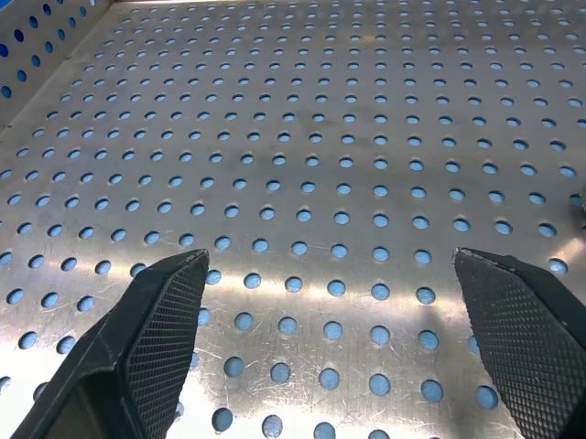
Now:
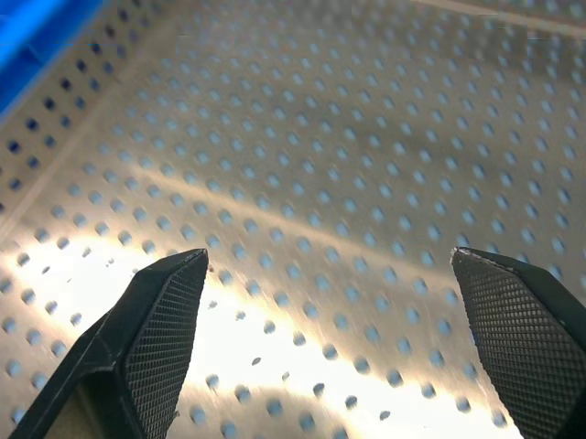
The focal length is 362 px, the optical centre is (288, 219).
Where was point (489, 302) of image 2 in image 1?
on the gripper
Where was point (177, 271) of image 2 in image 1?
on the gripper
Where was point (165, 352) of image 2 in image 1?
on the gripper
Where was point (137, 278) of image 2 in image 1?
on the gripper
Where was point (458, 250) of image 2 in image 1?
on the gripper
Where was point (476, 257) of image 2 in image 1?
on the gripper
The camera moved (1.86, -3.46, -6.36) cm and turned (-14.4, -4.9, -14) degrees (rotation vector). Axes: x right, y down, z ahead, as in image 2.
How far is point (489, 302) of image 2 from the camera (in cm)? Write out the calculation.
Same point in image 1: it moves with the camera, so can't triangulate
Depth by eye ≈ 8.5 cm
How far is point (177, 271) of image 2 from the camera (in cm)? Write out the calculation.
Same point in image 1: it moves with the camera, so can't triangulate
Depth by eye ≈ 8.1 cm
